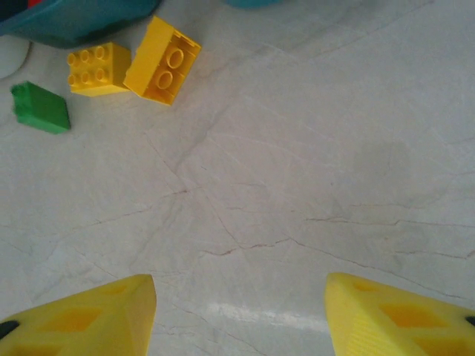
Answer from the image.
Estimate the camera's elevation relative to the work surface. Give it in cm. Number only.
17.8
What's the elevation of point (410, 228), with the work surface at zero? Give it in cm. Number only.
0.0
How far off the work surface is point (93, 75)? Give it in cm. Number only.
1.9
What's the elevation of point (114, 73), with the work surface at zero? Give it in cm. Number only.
1.8
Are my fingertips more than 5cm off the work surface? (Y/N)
Y
